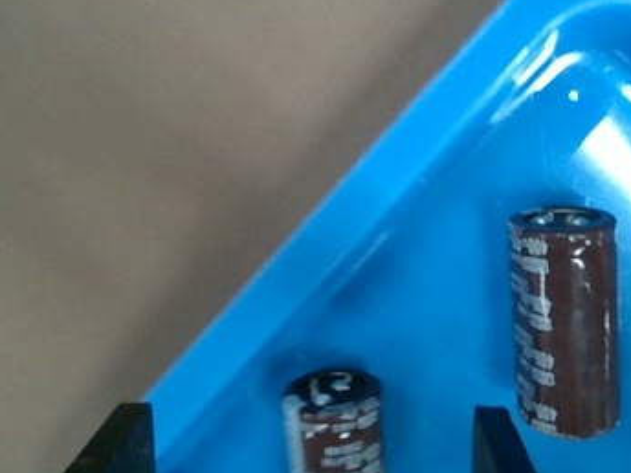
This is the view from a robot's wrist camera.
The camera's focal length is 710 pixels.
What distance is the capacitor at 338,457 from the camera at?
8.0 inches
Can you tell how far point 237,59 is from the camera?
8.3 inches
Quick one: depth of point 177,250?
9.0 inches
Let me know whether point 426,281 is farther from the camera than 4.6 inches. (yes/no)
Yes
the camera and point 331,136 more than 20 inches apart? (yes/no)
No
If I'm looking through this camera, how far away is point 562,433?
7.8 inches
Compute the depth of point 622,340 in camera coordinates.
8.6 inches
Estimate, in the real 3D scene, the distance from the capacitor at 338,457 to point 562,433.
2.5 inches
